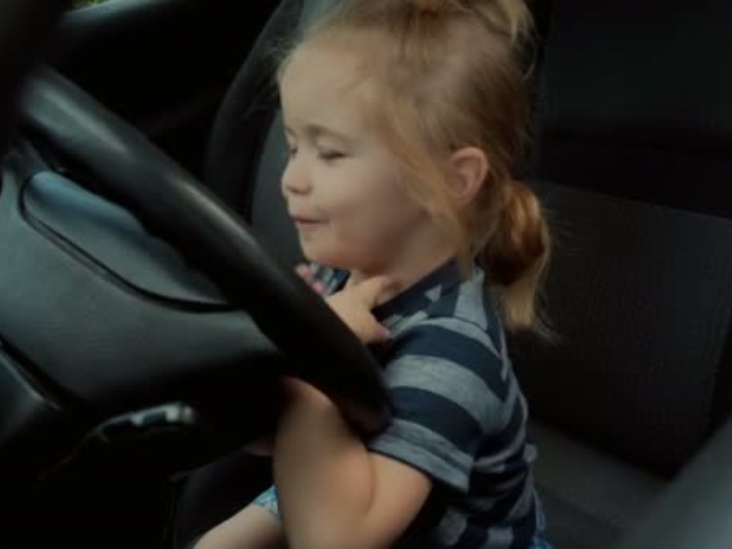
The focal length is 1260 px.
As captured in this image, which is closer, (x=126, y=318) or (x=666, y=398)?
(x=126, y=318)

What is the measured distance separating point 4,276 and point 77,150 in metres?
0.18

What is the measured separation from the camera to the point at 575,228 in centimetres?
127

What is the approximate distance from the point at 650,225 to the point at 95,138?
0.66 metres

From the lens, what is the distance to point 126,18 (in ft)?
5.62

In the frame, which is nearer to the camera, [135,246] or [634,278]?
[135,246]

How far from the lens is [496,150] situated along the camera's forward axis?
105 centimetres

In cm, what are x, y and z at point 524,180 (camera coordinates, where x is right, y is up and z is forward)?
(16, 9, 124)

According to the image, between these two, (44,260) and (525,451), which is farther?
(525,451)

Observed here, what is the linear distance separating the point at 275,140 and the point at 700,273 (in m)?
0.63

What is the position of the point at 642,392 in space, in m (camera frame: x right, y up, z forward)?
(0.27, -0.11, 1.20)

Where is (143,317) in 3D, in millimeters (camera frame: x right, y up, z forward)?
(-136, -26, 774)

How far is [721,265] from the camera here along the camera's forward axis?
1.15m

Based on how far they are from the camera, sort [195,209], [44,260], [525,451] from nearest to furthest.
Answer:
[195,209] < [44,260] < [525,451]

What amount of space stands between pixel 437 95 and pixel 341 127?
87 millimetres

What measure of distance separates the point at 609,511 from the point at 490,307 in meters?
0.34

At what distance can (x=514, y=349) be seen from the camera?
1.32 metres

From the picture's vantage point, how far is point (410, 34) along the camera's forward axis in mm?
994

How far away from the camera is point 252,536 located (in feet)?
3.64

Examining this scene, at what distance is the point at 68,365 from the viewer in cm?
80

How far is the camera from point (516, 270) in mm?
1110

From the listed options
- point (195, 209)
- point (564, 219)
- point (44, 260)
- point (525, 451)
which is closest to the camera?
point (195, 209)

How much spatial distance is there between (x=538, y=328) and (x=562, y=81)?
10.0 inches
